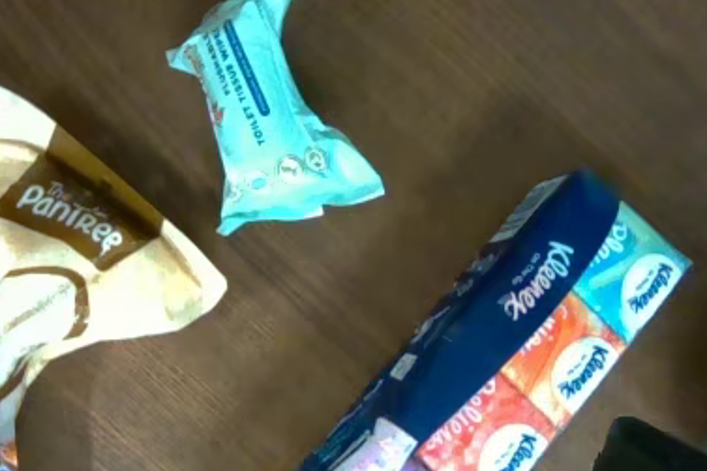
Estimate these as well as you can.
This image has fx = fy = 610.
[request] Suppose you tipped the photo onto its side so its top edge faced right. Which of the long tissue multipack or the small teal wipes packet at x=297, y=171 would sit nearer the left edge?
[reply] the long tissue multipack
[request] If this shot were displayed unmirrored, unlike a selfie preview, is the long tissue multipack on the right or left of the small teal wipes packet at x=297, y=171?
[reply] right
[request] If a level laser beam moves upward across the image from its bottom, which of the long tissue multipack or the small teal wipes packet at x=297, y=171 does it cross first?
[reply] the long tissue multipack
[request] Trading the positions of the small teal wipes packet at x=297, y=171 and the long tissue multipack, which of them, the small teal wipes packet at x=297, y=171 or the long tissue multipack, moves to the left?
[reply] the long tissue multipack
